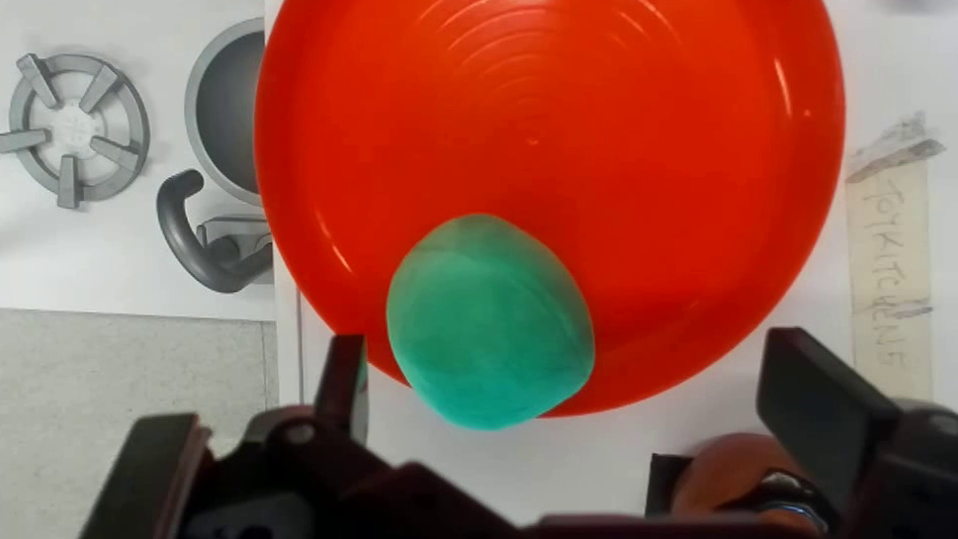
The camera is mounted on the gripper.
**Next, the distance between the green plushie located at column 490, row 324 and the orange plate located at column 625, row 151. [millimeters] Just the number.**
85

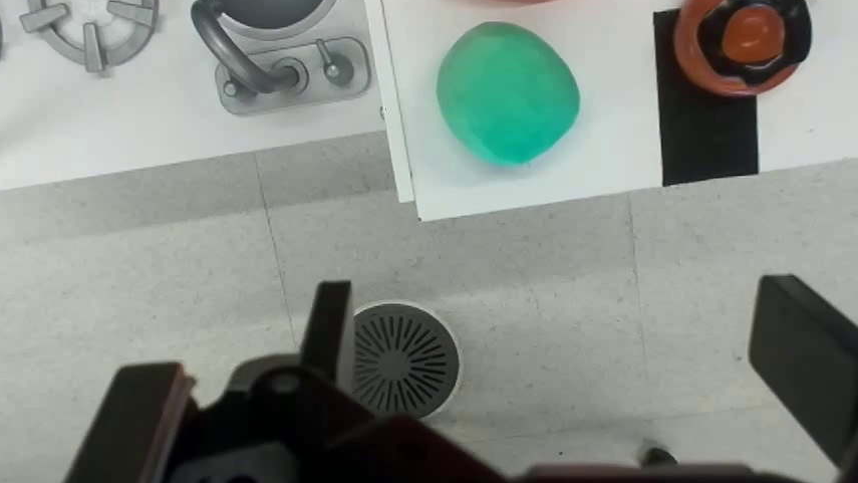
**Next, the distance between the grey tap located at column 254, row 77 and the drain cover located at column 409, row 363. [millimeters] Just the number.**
756

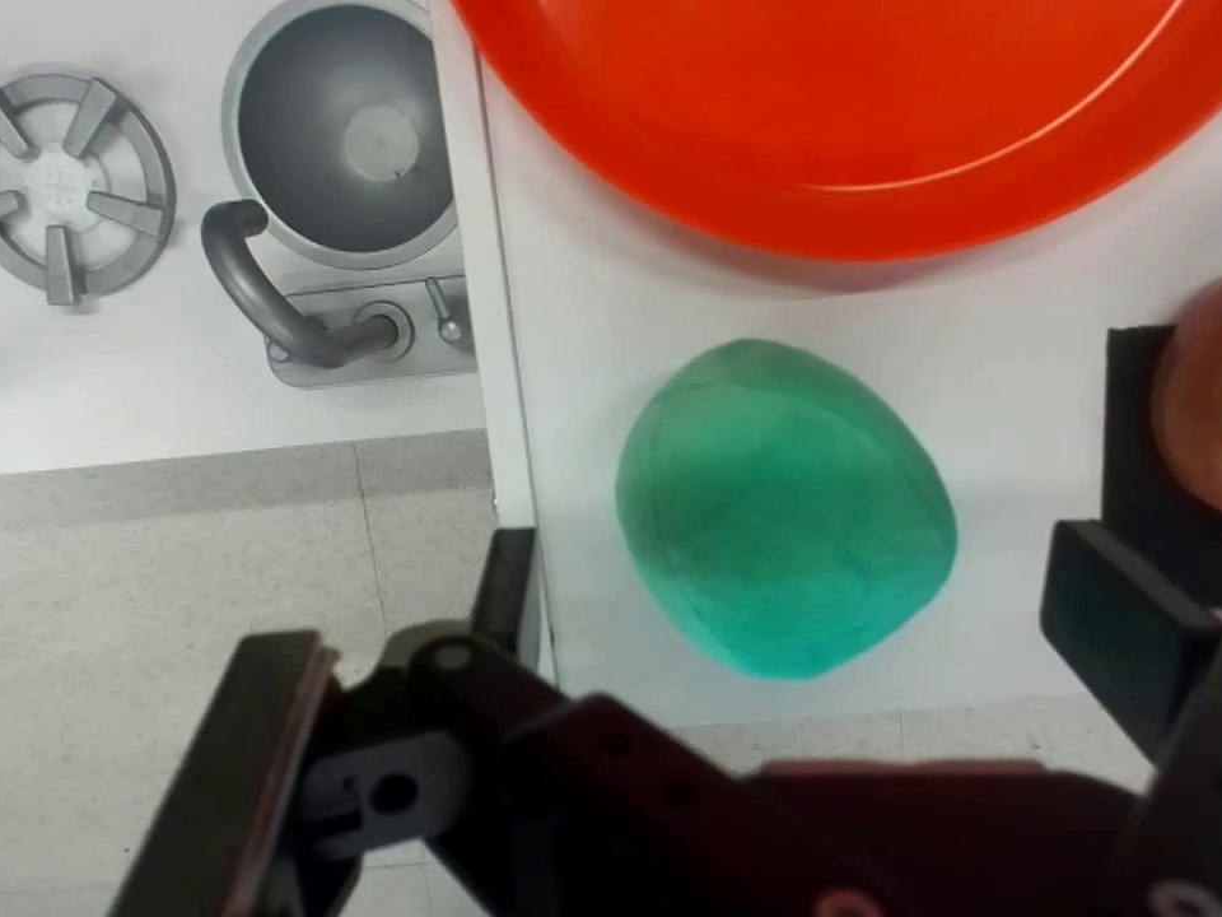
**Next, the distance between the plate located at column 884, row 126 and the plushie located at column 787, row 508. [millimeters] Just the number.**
88

